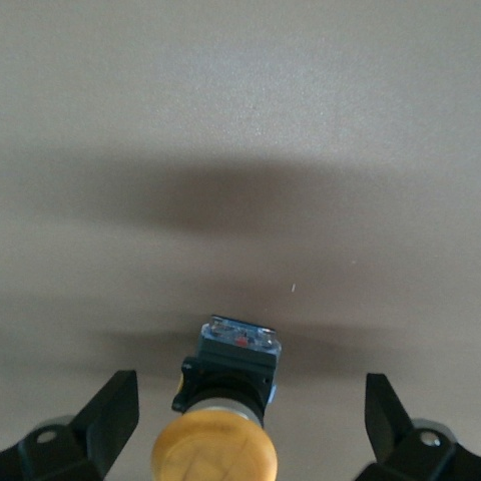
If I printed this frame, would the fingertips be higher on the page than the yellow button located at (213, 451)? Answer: Yes
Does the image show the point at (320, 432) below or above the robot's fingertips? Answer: Below
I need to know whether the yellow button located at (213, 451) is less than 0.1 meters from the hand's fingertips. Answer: Yes
